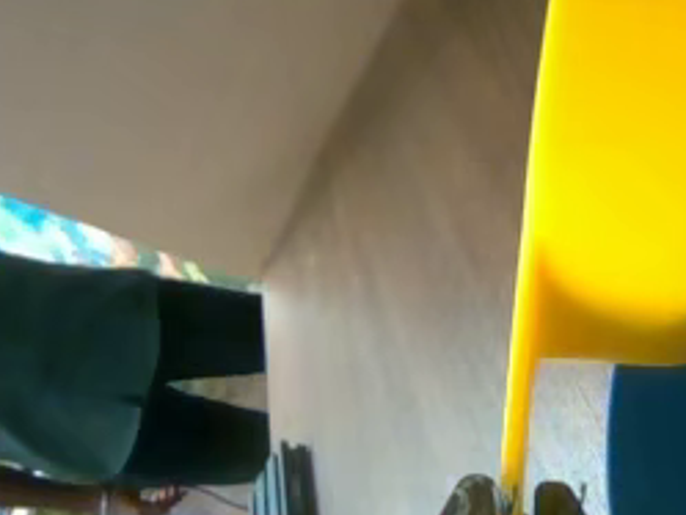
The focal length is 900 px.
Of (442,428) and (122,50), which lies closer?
(442,428)

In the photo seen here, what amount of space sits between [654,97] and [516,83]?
51.5 centimetres

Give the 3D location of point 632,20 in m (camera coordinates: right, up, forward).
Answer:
(0.030, 0.024, 0.087)

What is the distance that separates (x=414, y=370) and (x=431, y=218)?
117 mm

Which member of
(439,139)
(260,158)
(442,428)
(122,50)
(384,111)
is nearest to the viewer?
(442,428)

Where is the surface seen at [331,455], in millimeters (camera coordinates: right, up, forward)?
(-4, -140, 662)

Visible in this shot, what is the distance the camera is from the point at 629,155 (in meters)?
0.09

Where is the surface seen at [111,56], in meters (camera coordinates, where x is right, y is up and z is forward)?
(-0.222, 0.200, 0.932)

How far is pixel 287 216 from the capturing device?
103.0cm

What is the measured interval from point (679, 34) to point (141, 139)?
0.93m

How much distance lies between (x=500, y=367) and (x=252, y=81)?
0.56m

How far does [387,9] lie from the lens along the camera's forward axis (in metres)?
0.92

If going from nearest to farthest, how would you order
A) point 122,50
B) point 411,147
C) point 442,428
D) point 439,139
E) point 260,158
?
point 442,428 → point 439,139 → point 411,147 → point 122,50 → point 260,158

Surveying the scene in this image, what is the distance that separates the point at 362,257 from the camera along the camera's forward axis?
0.75 metres

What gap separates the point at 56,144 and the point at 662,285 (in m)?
0.95

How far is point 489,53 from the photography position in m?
0.65

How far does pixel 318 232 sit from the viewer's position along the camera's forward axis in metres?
0.90

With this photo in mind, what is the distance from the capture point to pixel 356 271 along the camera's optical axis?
29.44 inches

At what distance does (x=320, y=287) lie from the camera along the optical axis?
2.719ft

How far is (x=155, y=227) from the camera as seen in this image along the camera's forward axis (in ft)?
3.40

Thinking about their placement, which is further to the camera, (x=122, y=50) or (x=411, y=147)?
(x=122, y=50)

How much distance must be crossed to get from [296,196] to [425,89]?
0.30 meters

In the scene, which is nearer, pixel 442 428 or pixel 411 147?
pixel 442 428
